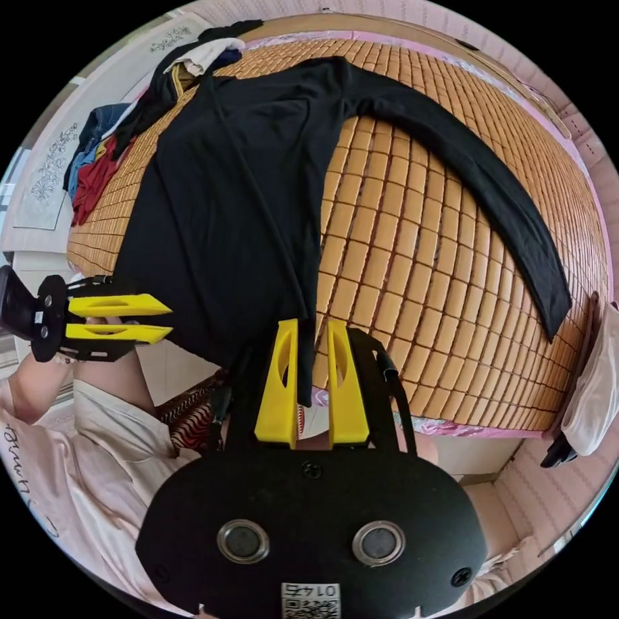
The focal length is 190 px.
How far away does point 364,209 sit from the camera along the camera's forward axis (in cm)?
17.0

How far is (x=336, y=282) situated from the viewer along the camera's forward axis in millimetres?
179

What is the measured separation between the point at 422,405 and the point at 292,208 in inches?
9.82

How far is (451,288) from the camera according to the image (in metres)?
0.158

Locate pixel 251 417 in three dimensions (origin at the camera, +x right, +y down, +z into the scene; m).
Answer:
(-0.022, 0.040, 0.061)

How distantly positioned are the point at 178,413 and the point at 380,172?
21.29 inches

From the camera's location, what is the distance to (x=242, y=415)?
61 millimetres

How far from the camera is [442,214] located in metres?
0.158

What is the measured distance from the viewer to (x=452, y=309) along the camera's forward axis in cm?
15.8

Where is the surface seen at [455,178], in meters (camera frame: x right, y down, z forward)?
(0.166, -0.154, 0.147)

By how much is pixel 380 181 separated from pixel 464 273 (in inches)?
5.05

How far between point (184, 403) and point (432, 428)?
0.492 m

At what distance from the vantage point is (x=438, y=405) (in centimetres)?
16.1

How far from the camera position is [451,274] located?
0.157 m

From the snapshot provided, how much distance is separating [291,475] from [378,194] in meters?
0.221

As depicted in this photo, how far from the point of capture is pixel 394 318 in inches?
6.65

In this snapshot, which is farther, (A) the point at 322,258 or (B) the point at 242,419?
(A) the point at 322,258

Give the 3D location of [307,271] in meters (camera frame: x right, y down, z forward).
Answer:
(-0.002, -0.036, 0.178)

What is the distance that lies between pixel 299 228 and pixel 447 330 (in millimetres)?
181

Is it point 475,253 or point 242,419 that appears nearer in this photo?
point 242,419

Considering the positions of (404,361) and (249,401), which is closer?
(249,401)
